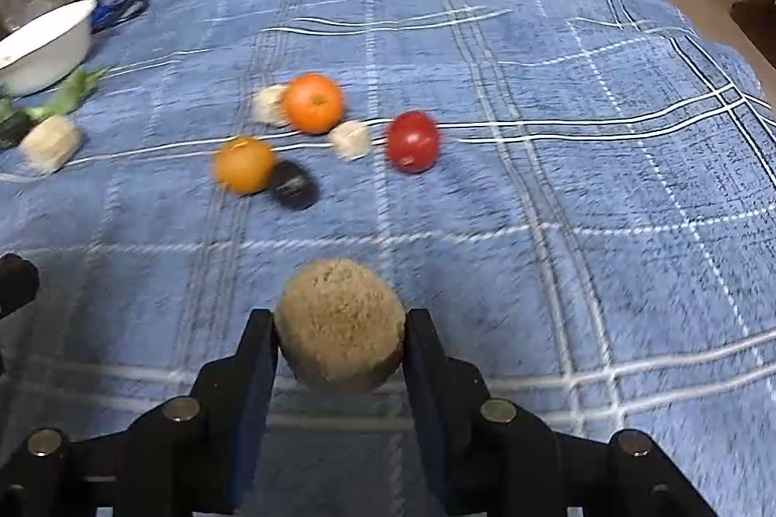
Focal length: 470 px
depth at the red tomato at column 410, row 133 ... 0.223 meters
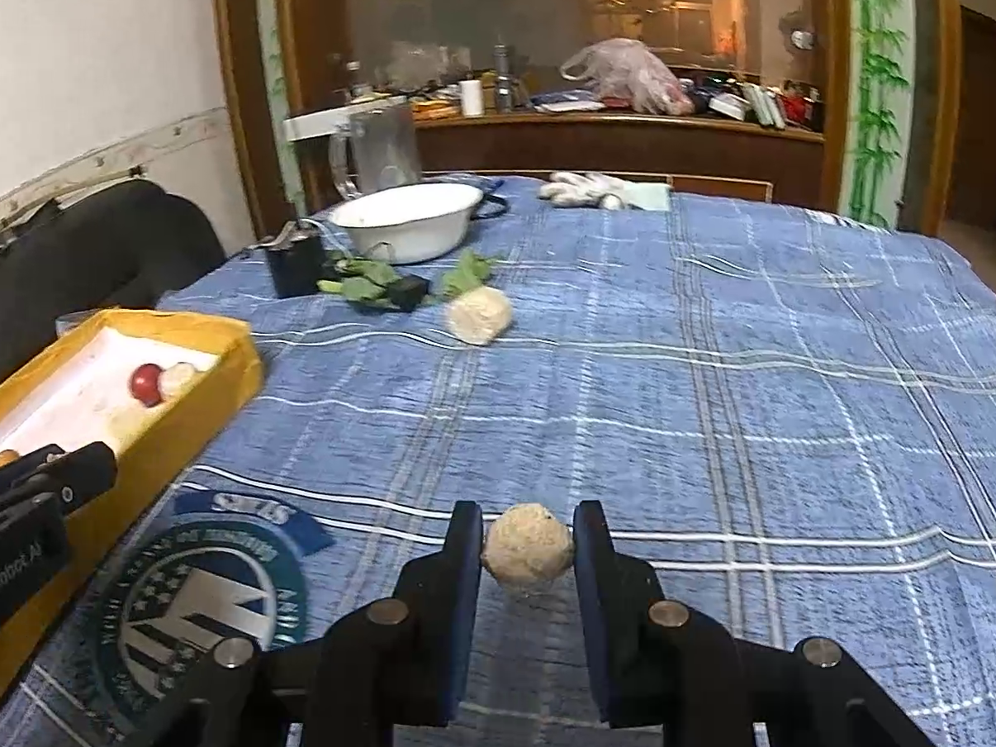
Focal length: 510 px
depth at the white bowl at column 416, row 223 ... 0.429 meters
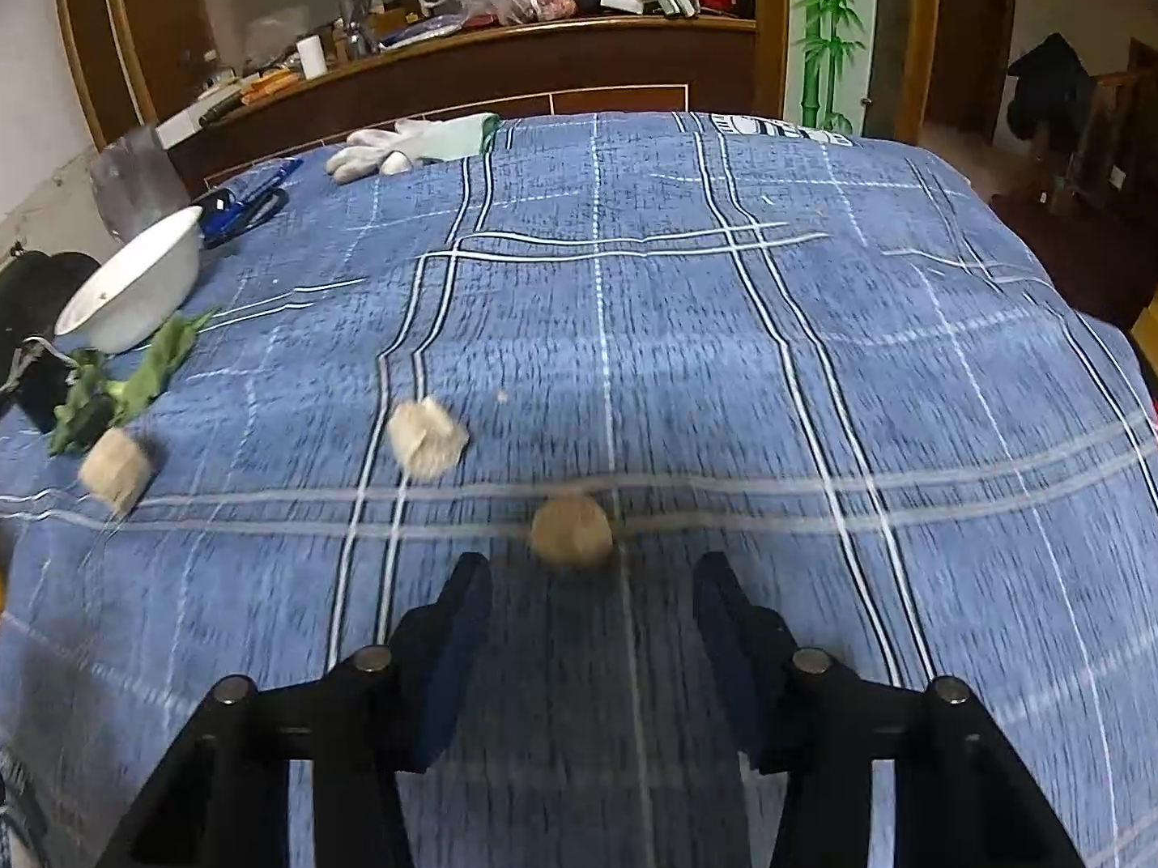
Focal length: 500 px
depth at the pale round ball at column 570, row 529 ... 0.132 meters
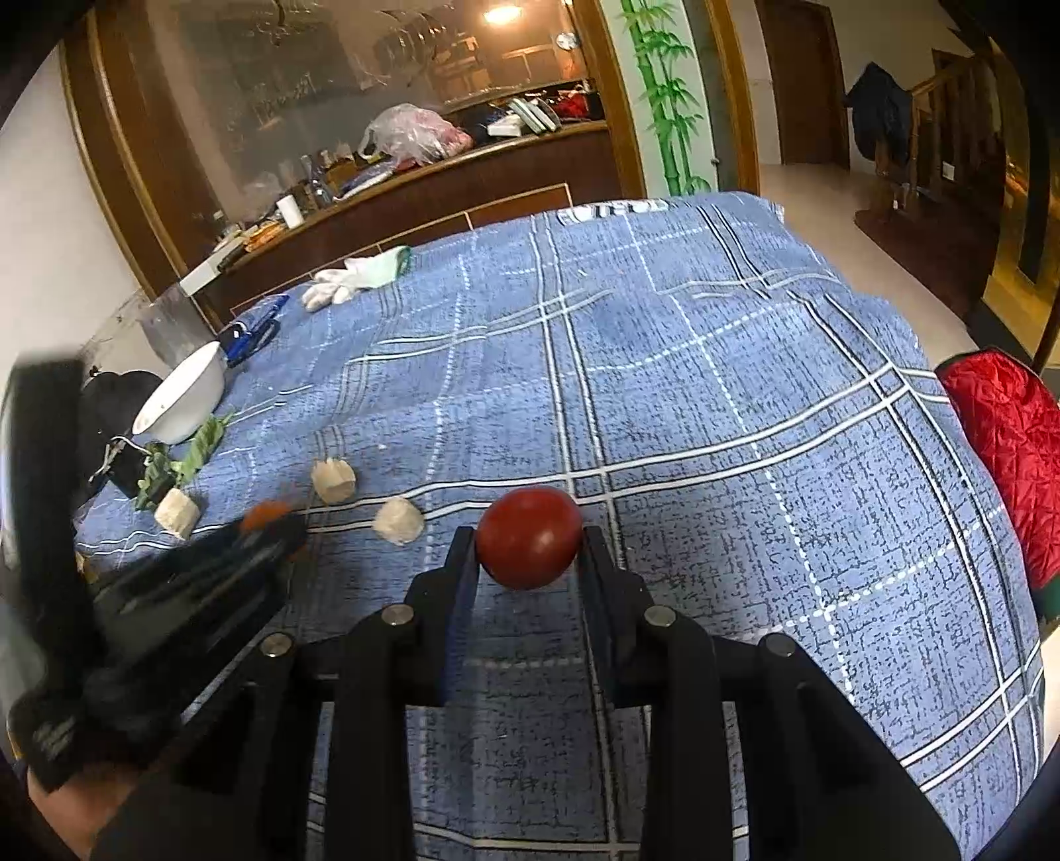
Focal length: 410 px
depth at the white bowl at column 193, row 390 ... 0.320 meters
